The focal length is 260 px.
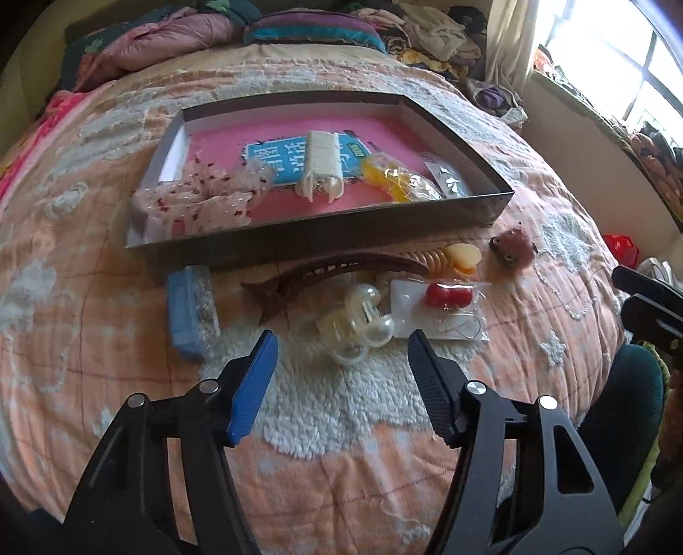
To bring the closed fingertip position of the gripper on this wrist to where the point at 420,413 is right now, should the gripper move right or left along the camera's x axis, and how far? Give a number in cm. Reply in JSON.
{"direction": "right", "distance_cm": 4.6}

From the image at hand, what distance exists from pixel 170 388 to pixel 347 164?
22.8 cm

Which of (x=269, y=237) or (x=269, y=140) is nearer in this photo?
(x=269, y=237)

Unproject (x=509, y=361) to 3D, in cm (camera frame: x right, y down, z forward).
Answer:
(12.3, 6.5, 15.5)

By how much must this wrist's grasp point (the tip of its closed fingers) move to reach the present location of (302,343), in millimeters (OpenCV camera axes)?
(-22, 6, 15)

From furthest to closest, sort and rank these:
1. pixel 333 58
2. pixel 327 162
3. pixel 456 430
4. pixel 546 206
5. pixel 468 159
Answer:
pixel 333 58 > pixel 546 206 > pixel 468 159 > pixel 327 162 > pixel 456 430

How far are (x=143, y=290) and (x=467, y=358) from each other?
0.22 metres

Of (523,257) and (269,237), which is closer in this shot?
(269,237)

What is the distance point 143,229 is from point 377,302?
152 millimetres

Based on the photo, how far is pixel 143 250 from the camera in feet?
0.39

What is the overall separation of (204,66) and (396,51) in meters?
1.17

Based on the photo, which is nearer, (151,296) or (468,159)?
(151,296)

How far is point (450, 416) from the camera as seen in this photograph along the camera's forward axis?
0.07m

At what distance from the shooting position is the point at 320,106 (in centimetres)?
28.8

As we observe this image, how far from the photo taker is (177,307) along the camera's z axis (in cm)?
11.1

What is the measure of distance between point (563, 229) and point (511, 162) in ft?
0.44

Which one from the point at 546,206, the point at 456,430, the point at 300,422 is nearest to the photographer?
the point at 456,430

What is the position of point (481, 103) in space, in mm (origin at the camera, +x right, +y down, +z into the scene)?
(773, -929, 1072)

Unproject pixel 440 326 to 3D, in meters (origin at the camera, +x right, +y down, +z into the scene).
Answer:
(0.064, 0.035, 0.159)

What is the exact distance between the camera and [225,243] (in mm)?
136

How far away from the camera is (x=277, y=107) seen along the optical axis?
0.27 metres

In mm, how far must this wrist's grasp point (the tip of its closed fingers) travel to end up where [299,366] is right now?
30

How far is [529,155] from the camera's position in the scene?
1.210ft

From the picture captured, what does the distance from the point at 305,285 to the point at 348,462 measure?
0.330 feet

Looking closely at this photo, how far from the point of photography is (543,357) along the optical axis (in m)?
0.16

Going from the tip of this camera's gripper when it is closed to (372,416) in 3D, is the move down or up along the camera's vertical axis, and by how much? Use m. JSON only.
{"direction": "down", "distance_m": 0.044}

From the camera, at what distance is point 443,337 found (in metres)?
0.16
